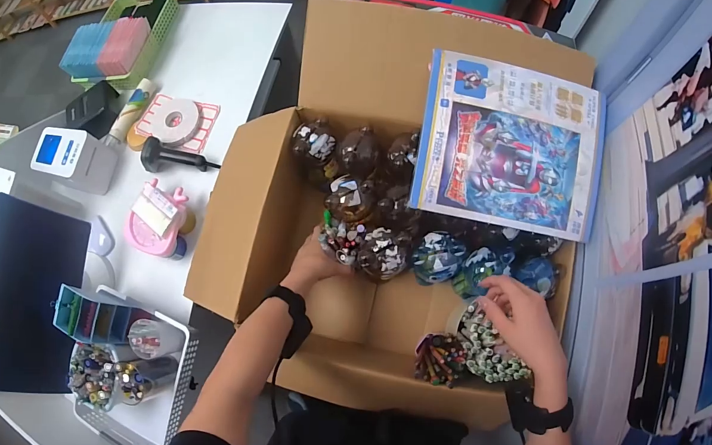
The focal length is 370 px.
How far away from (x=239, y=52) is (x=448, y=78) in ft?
1.946

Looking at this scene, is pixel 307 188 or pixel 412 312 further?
pixel 307 188

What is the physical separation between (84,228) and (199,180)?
0.276 metres

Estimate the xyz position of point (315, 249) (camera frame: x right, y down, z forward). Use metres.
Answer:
(-0.063, 0.042, 0.571)

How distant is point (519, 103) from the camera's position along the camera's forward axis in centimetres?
46.3

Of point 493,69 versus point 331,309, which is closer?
point 493,69

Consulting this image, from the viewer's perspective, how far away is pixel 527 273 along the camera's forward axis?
21.06 inches

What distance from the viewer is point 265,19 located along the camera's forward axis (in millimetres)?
833

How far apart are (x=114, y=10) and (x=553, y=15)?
48.30 inches

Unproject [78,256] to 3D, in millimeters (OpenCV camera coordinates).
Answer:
(-570, 75, 595)

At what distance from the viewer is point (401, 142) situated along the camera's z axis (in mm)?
578

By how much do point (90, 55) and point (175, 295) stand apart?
2.143 ft

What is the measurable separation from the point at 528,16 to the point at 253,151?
0.770m

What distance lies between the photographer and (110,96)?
0.754 metres

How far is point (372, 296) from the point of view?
2.247 ft

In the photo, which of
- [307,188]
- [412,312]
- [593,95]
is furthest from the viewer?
[307,188]

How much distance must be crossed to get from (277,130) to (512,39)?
0.422 m

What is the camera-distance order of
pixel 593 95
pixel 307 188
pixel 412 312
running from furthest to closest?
pixel 307 188 > pixel 412 312 > pixel 593 95

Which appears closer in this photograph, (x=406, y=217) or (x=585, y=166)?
(x=585, y=166)

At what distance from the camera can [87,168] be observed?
661 mm

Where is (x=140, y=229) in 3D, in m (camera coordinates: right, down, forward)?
(-0.443, 0.017, 0.661)

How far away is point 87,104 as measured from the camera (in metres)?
0.712

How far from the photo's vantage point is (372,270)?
561 millimetres
